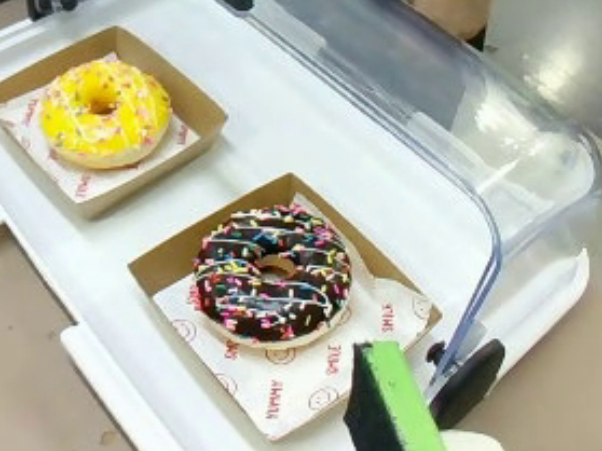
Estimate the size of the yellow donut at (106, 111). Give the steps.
Actual size ≈ 9.3 cm
Opposite edges: (39, 114), (169, 114)
Apparent size = 169 - 39 = 130 px
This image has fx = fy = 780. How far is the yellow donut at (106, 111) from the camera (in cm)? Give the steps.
Distance = focal length * actual size / apparent size = 780 * 9.3 / 130 = 55.8 cm
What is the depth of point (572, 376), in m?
0.43
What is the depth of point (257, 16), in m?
0.39
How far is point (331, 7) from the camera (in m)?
0.40
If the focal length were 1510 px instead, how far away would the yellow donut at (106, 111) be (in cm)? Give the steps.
Distance = focal length * actual size / apparent size = 1510 * 9.3 / 130 = 108.0 cm
